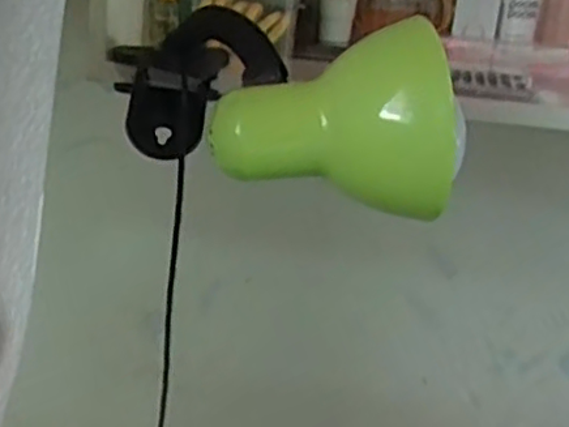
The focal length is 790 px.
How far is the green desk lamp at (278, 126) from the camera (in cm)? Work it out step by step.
Edge pixels: (108, 54), (466, 136)
Real size ≈ 24.2 cm
Size in pixels = √((466 - 108)² + (136 - 54)²) = 367 px
Distance from the camera = focal length × real size / size in pixels = 790 × 24.2 / 367 = 52.1 cm
